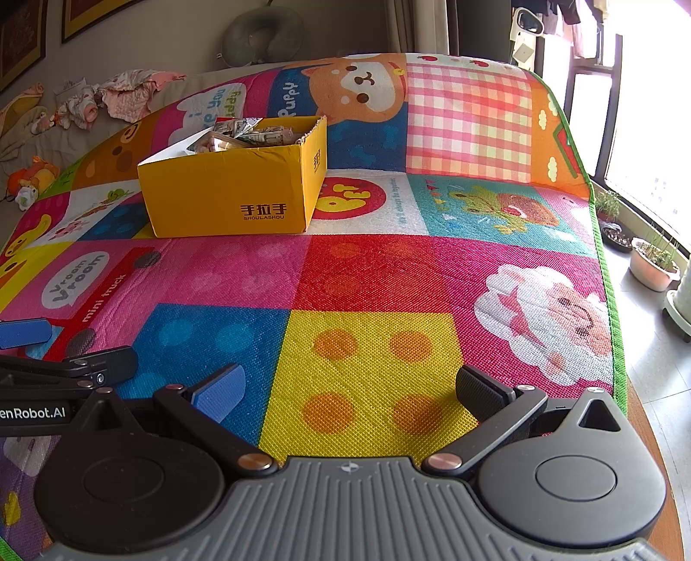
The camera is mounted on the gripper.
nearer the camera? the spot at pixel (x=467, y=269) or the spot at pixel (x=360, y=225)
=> The spot at pixel (x=467, y=269) is the nearer one.
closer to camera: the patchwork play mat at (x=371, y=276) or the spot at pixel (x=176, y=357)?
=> The spot at pixel (x=176, y=357), I think.
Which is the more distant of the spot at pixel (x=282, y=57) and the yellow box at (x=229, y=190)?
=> The spot at pixel (x=282, y=57) lies farther out.
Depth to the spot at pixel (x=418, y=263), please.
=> It's about 23.7cm away.
